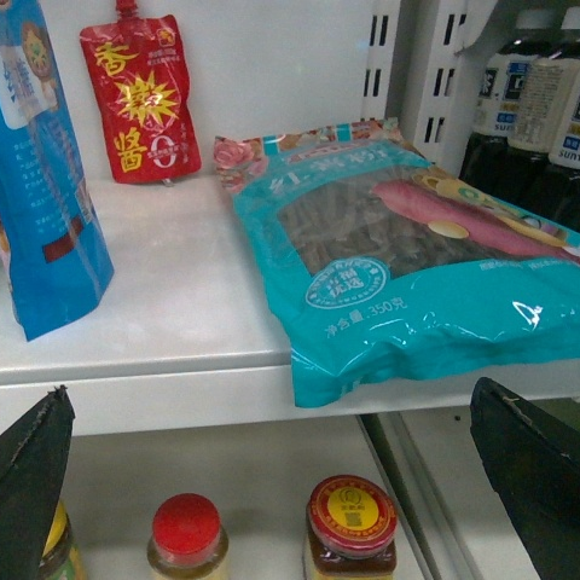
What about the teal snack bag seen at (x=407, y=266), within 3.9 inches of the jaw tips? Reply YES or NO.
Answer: NO.
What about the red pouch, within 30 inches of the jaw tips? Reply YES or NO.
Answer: YES.
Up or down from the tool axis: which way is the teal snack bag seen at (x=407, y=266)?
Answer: Down.
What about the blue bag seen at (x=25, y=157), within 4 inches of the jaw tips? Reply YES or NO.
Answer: NO.
